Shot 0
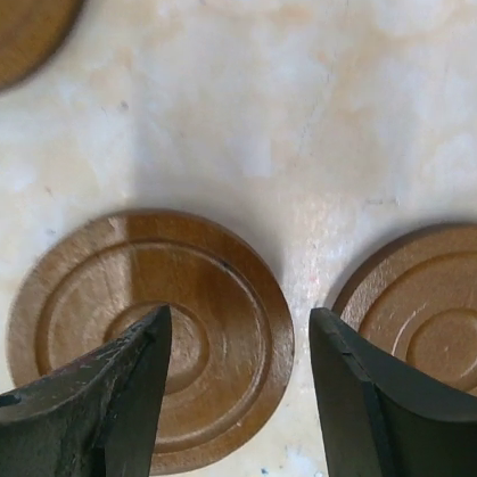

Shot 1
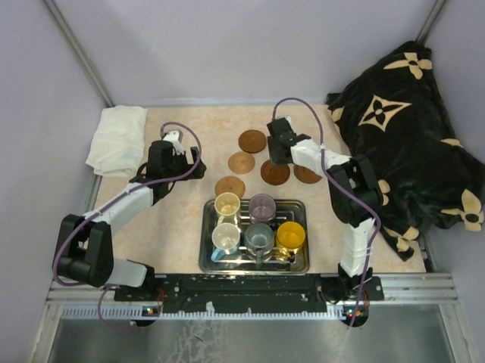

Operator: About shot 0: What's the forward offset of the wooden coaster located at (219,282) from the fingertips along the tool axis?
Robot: The wooden coaster located at (219,282) is 19mm ahead.
